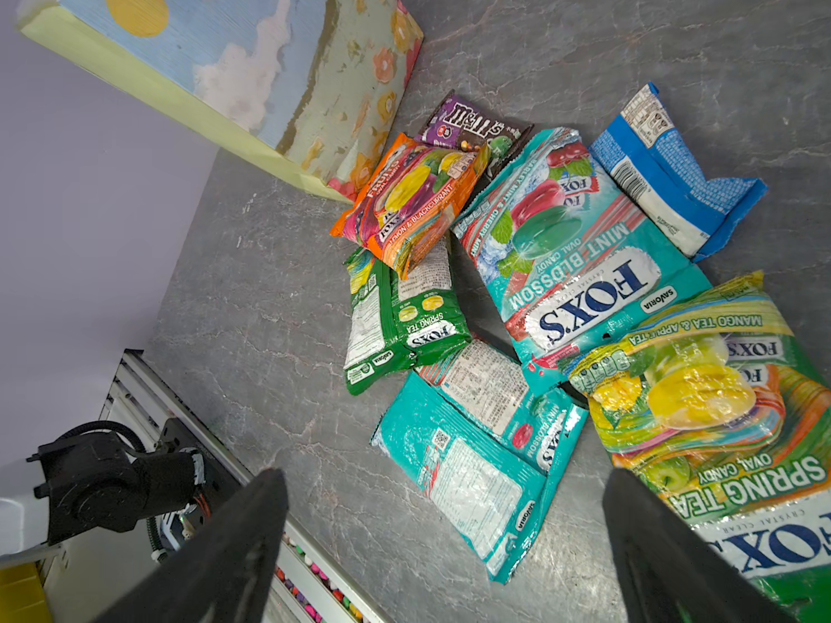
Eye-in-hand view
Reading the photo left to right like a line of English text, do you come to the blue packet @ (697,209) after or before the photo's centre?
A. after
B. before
A
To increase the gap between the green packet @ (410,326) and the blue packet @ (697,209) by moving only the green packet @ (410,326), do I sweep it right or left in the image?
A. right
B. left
B
